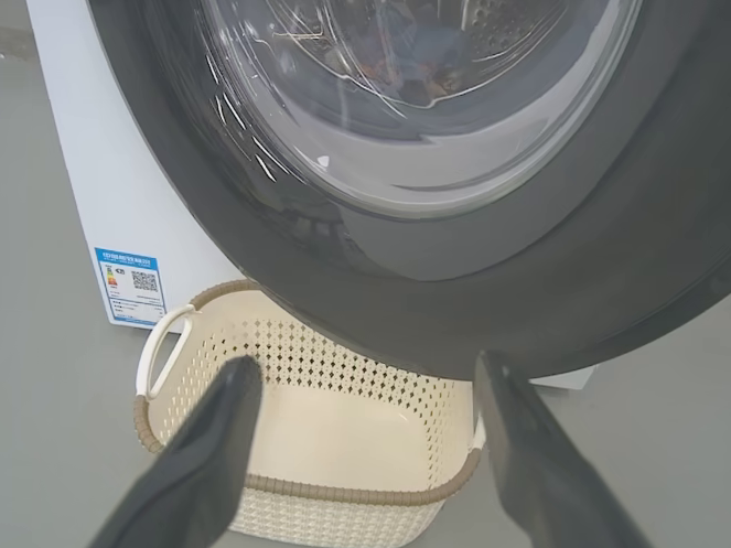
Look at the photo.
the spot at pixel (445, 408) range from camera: 52.9 centimetres
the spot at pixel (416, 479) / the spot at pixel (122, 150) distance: 41.3 centimetres
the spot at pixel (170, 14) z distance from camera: 36.8 centimetres
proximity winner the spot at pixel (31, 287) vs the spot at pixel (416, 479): the spot at pixel (416, 479)
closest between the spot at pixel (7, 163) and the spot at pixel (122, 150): the spot at pixel (122, 150)
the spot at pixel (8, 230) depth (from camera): 76.2 centimetres
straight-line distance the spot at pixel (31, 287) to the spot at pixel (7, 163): 32.6 centimetres
